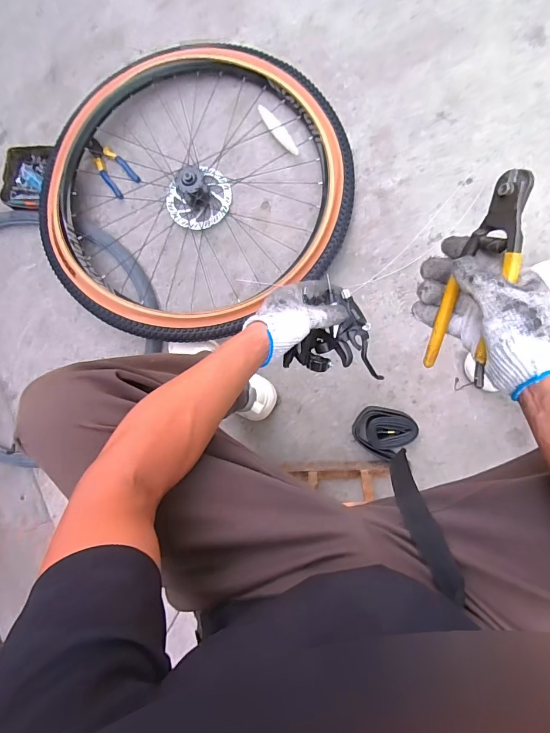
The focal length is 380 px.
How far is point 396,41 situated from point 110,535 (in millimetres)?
1088

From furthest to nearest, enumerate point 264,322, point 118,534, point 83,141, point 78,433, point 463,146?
1. point 83,141
2. point 463,146
3. point 264,322
4. point 78,433
5. point 118,534

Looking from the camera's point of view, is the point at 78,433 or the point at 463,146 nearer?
the point at 78,433

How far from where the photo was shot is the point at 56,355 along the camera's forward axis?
0.960m

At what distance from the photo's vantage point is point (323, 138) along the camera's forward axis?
82.5 centimetres

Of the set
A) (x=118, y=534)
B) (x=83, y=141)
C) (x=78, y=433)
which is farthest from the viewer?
(x=83, y=141)

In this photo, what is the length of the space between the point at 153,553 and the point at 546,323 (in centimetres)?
36.5

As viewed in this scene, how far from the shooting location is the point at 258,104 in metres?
0.880

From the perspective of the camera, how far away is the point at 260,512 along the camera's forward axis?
0.425 m

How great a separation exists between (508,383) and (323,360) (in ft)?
0.809

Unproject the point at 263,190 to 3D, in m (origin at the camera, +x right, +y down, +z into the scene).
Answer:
(-0.027, -0.412, 0.896)

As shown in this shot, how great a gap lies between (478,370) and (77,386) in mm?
401

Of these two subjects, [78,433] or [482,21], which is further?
[482,21]

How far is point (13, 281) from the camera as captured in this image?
3.203 feet

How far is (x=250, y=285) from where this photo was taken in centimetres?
89.9

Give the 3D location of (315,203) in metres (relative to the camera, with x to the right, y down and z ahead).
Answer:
(0.092, -0.367, 0.863)

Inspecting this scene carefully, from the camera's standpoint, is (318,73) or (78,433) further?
(318,73)

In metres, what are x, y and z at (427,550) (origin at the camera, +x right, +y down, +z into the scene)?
(0.169, 0.204, 0.424)

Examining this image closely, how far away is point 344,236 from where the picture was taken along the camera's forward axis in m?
0.827

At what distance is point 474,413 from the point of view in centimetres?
79.4

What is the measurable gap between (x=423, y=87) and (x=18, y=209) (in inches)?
39.64

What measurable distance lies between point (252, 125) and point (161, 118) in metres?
0.215

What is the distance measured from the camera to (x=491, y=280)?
1.073ft
